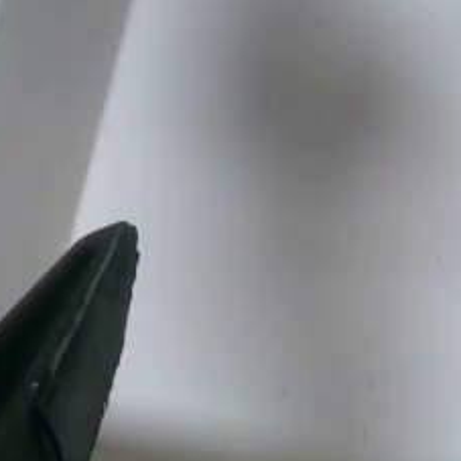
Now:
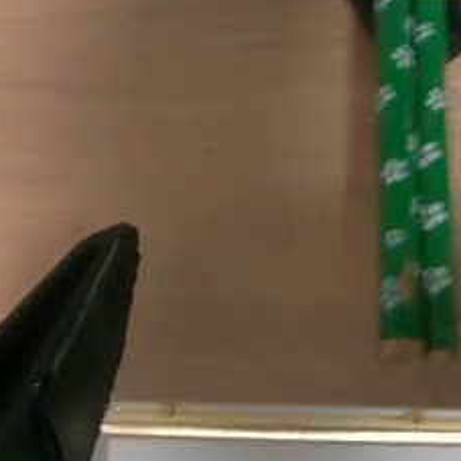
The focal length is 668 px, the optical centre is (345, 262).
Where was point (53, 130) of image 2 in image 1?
out of view
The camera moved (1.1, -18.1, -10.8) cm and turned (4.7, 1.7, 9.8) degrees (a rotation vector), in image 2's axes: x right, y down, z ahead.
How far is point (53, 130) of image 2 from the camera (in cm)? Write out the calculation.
In image 1: out of view, so can't triangulate
Depth ≈ 17.0 cm
